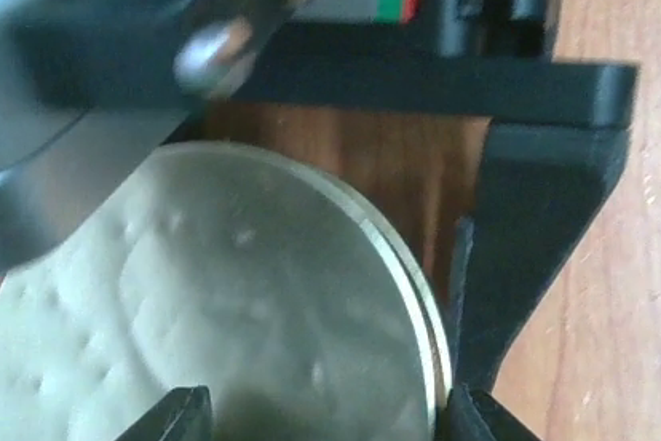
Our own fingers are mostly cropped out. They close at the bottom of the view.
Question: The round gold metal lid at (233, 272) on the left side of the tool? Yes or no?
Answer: yes

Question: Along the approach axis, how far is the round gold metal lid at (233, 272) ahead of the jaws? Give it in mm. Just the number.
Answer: 21

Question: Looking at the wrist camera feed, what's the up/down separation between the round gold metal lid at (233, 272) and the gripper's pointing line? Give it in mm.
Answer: up by 15

